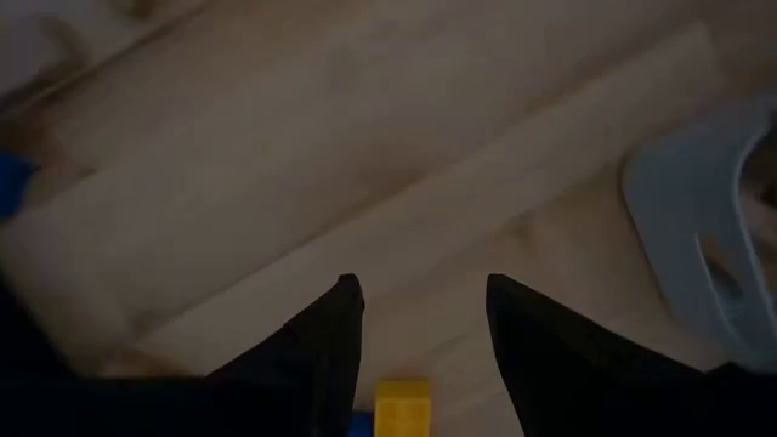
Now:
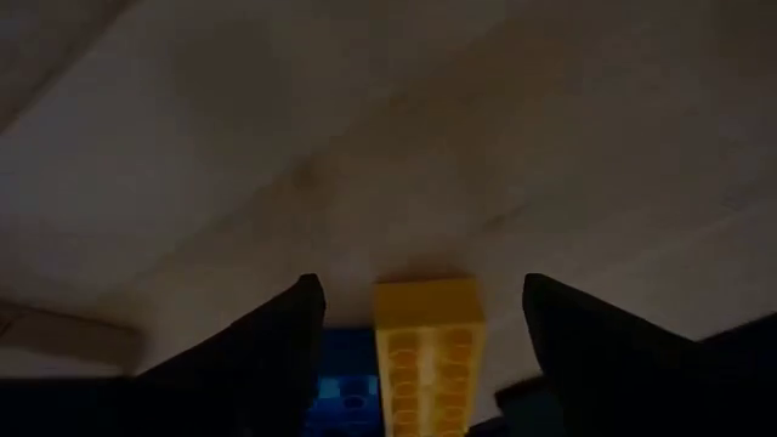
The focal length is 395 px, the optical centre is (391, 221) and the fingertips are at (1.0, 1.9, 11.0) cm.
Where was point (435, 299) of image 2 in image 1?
[409, 388]
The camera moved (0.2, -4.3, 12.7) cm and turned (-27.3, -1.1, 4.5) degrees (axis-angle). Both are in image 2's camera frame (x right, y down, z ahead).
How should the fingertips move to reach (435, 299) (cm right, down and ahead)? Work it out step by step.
In image 1: (409, 388)
Lens distortion: small
With the camera's turn undone = (409, 388) rotated by (27.3, 1.1, -4.5) degrees = (420, 189)
Parallax in y = 189 - 299 = -110 px
Pixels from centre = 189 - 221 = -32 px
Depth = (focal length * move down - pixels from centre * move ahead) / parallax = (395 * (-4.3) - (-32) * 12.7) / (-110) = (-1698.5 - (-406.4)) / (-110) = -1292.1 / (-110) = 11.7 cm
Right of the camera = (x - centre x) * depth / focal length = (435 - 391) * 11.7 / 395 = 1.3 cm
Down from the camera = (y - centre y) * depth / focal length = (299 - 221) * 11.7 / 395 = 2.3 cm
From the fingertips = (right, down, depth) - fingertips = (1.3, 2.3, 11.7) - (1.0, 1.9, 11.0) = (0.3, 0.4, 0.7) cm
Is that point where the fingertips would close? maybe
